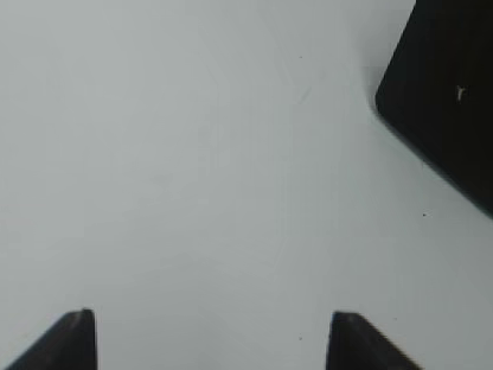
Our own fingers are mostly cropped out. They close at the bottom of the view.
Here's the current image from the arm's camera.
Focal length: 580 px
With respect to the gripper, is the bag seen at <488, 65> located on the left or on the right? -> right
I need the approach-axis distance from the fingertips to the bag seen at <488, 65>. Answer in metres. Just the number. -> 0.26
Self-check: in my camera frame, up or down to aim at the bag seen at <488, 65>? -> up
